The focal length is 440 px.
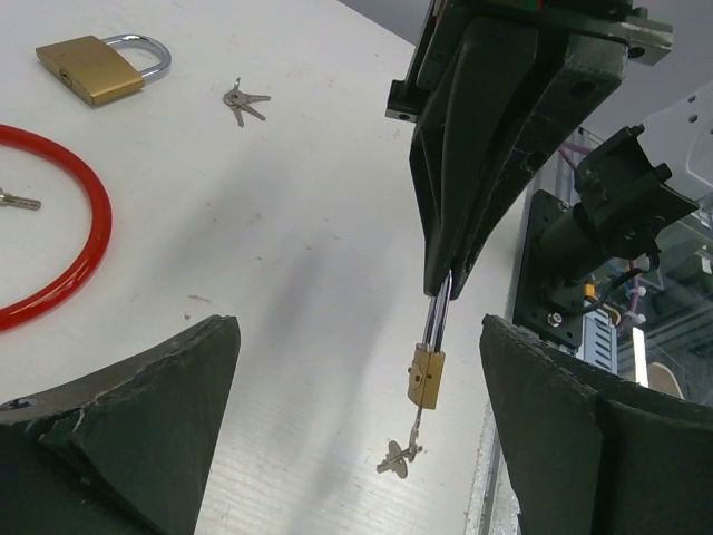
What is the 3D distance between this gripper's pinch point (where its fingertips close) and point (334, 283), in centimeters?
20.5

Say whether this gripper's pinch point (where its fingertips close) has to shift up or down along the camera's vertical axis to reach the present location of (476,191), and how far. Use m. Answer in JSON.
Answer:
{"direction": "up", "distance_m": 0.051}

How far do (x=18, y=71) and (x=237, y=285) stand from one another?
0.848 ft

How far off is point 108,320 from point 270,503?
15.3cm

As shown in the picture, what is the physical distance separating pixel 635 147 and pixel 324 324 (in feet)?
0.938

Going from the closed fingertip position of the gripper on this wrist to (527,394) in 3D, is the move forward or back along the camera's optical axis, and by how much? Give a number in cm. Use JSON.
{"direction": "back", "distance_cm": 4.3}

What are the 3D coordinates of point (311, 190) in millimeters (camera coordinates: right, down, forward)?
(-42, -74, 398)

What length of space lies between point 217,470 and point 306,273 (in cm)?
15.5

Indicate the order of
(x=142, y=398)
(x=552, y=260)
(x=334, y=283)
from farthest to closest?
(x=552, y=260) > (x=334, y=283) > (x=142, y=398)

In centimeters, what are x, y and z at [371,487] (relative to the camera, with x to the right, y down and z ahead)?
(0.9, 14.0, 28.2)

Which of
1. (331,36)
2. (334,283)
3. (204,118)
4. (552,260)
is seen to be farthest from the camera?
(331,36)

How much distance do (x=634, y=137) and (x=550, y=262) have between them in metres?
0.133

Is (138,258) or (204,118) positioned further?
(204,118)

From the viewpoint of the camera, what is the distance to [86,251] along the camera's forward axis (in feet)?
0.943

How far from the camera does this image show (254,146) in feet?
1.318

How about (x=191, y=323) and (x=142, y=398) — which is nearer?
(x=142, y=398)

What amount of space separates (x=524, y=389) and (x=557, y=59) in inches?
4.11

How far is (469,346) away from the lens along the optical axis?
36.9 cm

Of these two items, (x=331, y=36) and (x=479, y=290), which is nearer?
(x=479, y=290)

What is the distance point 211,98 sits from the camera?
1.361ft

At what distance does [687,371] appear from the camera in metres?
0.499

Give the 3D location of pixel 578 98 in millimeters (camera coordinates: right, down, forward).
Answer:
(74, -58, 144)

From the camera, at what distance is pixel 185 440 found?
106 mm

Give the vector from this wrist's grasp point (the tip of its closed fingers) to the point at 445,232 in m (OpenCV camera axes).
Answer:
(0.039, -0.035, 0.043)

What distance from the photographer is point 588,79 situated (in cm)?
13.7

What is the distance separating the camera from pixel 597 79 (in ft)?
0.447

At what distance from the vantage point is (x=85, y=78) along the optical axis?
0.355 meters
